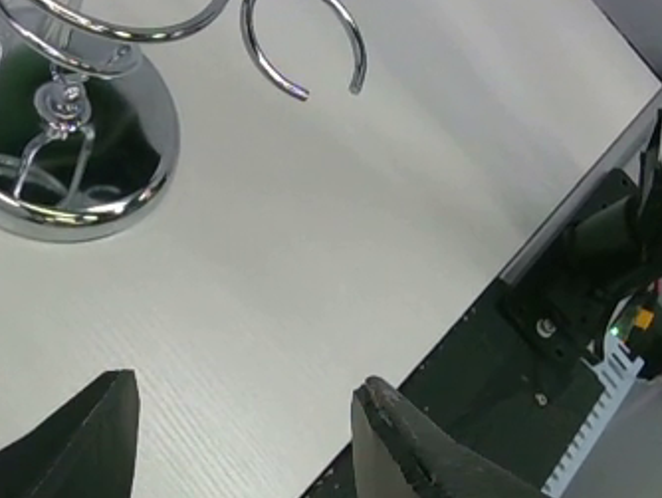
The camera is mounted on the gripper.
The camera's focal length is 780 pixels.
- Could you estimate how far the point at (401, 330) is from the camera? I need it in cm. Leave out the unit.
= 51.6
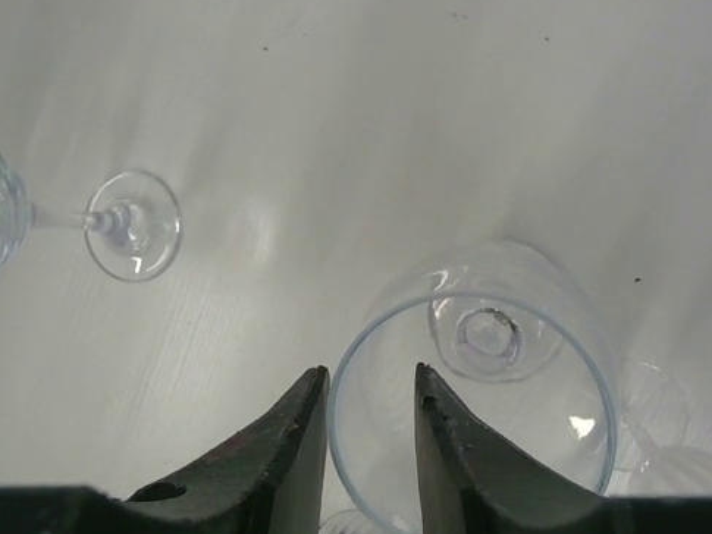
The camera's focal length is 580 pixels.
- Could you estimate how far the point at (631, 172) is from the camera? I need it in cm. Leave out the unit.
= 29.0
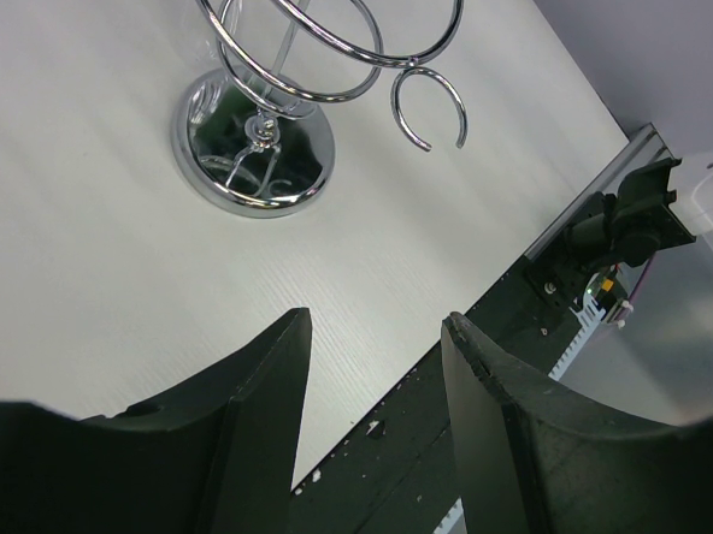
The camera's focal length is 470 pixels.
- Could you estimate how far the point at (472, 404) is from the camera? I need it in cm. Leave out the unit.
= 10.0
